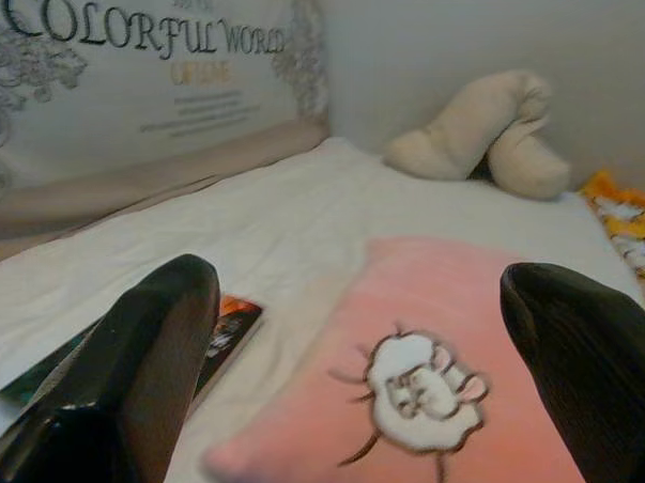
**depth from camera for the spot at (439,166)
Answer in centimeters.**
The camera is 112.6 centimeters from the spot at (439,166).

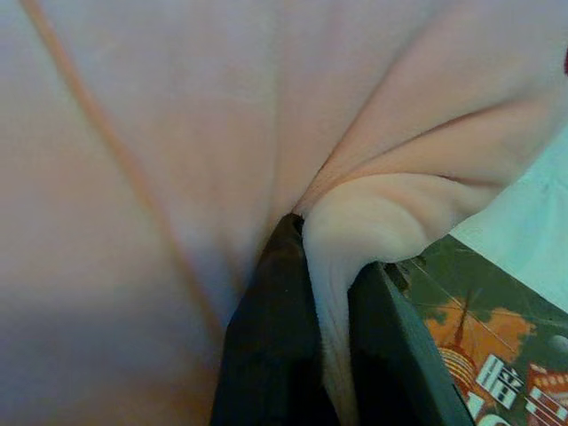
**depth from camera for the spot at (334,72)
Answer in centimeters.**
The camera is 8.2 centimeters from the spot at (334,72).

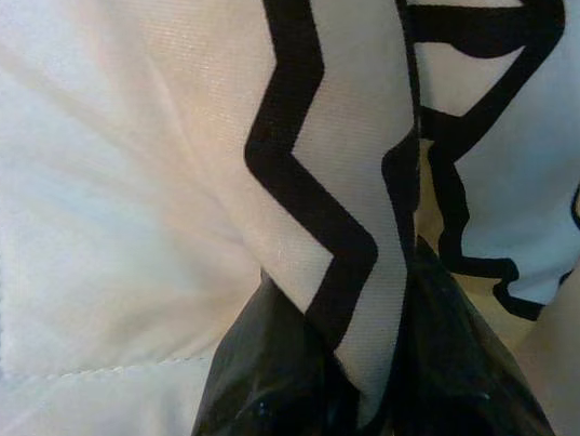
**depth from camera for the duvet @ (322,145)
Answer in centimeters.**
The camera is 5.8 centimeters from the duvet @ (322,145).

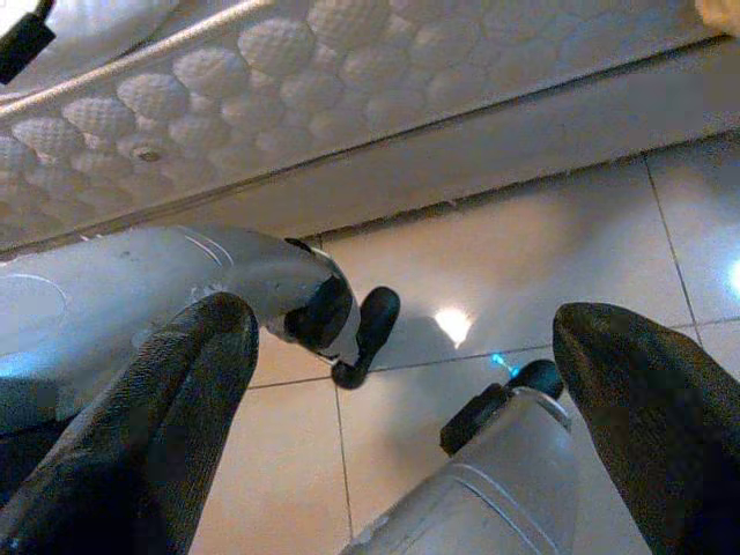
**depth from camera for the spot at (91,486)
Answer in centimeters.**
The camera is 5.6 centimeters from the spot at (91,486).

